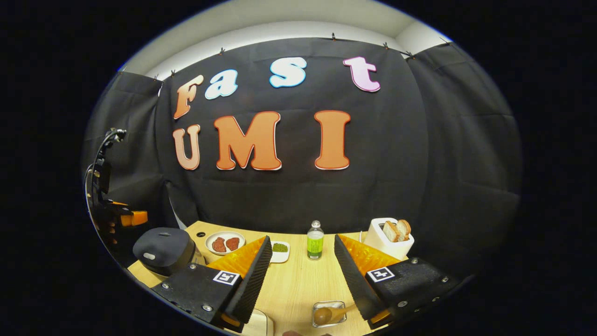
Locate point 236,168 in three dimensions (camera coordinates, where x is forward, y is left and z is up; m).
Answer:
(0.719, 0.324, 0.019)

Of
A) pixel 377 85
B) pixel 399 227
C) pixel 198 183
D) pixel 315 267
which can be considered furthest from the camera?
pixel 198 183

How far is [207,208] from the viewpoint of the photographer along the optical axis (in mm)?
781

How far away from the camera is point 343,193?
28.03 inches

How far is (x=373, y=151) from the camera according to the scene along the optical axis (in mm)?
670

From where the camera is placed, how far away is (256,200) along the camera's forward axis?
29.48 inches

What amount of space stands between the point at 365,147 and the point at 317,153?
0.785 ft

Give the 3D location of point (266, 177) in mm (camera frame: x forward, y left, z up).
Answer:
(722, 164, -34)

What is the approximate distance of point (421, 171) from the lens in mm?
652

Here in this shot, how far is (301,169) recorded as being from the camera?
70.6cm

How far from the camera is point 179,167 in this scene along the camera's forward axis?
0.744m

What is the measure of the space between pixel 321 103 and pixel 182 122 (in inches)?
33.58

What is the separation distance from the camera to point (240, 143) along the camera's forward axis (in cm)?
69.1

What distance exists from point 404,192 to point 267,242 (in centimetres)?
83.1

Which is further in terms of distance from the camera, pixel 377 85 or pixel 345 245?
pixel 377 85

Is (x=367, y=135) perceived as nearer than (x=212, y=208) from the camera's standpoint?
Yes

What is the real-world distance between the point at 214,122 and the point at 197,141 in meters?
0.164

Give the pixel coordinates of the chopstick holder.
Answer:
(334, 306)
